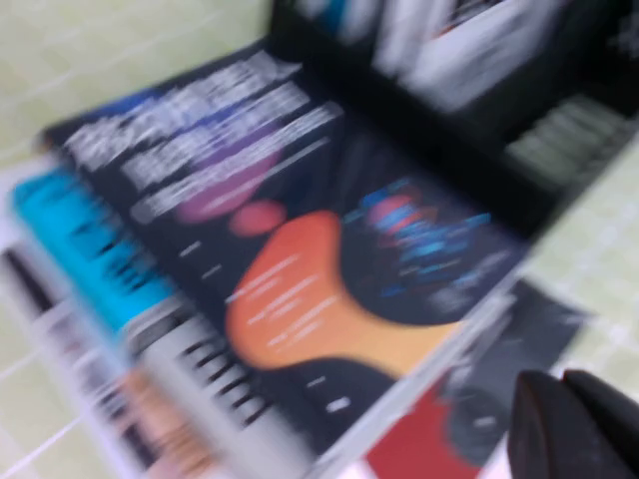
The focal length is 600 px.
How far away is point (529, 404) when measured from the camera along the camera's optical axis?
104 mm

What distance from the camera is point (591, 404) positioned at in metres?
0.097

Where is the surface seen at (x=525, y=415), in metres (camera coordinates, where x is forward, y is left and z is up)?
(0.106, -0.037, -0.030)

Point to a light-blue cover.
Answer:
(81, 239)

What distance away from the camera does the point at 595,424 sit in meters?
0.092

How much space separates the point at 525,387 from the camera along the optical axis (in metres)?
0.108

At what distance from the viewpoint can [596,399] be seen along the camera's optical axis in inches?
3.90

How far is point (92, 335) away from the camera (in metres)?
0.329

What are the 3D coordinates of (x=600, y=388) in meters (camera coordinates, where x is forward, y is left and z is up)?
(0.103, -0.049, -0.024)

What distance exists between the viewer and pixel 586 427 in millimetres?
90

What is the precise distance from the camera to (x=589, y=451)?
8.4 cm

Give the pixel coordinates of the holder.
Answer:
[428, 111]
